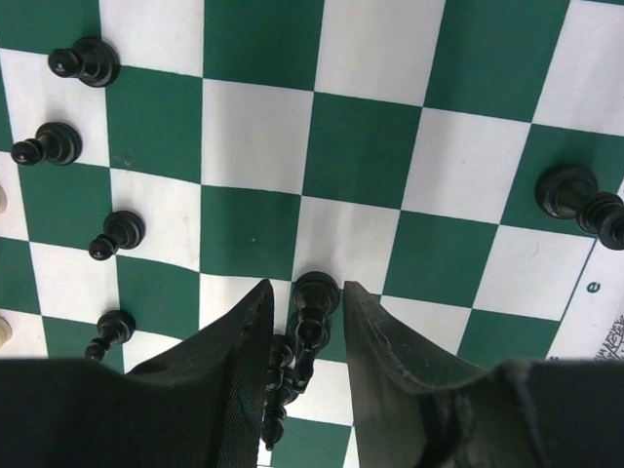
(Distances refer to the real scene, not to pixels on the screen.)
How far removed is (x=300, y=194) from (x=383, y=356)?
0.287ft

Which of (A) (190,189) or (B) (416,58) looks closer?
(B) (416,58)

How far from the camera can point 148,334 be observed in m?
0.187

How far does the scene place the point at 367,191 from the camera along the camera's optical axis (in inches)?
6.09

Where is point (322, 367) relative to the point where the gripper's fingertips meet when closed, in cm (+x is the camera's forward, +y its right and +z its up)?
(3.8, 0.6, -3.9)

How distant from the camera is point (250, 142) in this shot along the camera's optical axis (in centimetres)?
15.0

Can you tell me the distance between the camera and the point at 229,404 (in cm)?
6.9

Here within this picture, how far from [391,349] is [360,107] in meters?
0.089

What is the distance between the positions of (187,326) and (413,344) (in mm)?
123

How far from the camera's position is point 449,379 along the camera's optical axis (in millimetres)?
67

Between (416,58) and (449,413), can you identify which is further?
(416,58)

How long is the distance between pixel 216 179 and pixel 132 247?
0.044 meters

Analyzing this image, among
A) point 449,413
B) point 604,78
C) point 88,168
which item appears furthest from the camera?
point 88,168

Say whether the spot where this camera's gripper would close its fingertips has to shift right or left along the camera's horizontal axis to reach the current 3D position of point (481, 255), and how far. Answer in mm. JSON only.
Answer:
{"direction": "right", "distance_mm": 66}

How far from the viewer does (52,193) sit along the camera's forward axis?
0.164 m

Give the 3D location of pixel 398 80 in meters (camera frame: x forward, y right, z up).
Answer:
(0.139, 0.028, 0.051)

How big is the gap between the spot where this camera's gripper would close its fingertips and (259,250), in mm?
29

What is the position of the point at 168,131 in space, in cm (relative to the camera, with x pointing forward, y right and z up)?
(15.1, -5.1, 3.7)

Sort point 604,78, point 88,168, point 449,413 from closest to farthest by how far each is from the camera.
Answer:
point 449,413 < point 604,78 < point 88,168

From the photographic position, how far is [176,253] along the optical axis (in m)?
0.170

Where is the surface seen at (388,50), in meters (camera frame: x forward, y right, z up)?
(0.136, 0.025, 0.059)

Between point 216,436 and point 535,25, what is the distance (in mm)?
144

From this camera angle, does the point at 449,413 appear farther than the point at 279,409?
No

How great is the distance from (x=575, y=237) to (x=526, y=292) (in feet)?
0.091

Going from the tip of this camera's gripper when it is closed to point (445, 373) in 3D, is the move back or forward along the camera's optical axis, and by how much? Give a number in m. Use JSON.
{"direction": "back", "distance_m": 0.079}

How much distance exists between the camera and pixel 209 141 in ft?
0.495

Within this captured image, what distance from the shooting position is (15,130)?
15.5cm
